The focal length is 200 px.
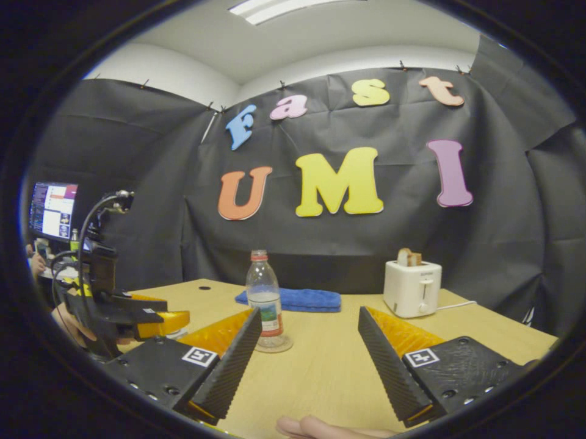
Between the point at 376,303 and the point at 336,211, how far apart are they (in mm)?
433

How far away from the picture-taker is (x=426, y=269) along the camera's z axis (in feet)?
1.317

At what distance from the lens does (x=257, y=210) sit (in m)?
0.964

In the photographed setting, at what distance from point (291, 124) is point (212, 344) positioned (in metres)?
1.142

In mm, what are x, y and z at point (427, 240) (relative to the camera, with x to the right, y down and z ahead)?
(487, 86, 589)

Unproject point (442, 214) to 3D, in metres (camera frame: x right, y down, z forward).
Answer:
(0.535, -0.023, 0.559)

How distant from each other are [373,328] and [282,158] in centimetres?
97.9

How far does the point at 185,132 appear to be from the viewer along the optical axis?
1.328 metres

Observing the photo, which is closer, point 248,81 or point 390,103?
point 390,103

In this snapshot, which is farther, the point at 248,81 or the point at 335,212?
the point at 248,81

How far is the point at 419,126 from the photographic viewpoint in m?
0.639

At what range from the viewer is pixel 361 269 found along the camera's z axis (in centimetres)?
69.8

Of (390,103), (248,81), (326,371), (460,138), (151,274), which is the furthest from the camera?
(248,81)

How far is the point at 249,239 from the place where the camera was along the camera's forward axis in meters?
0.952

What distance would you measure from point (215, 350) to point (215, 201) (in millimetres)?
1180

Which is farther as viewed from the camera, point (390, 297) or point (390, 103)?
point (390, 103)

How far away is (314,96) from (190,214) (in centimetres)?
118.0

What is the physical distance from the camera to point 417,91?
2.102ft

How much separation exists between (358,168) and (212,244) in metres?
0.904

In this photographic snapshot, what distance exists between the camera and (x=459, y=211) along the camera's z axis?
519mm

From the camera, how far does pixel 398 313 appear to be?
424 mm

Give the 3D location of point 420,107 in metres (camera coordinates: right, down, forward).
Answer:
(0.586, -0.622, 0.633)

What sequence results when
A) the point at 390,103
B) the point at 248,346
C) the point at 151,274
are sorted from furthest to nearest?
the point at 151,274 > the point at 390,103 > the point at 248,346
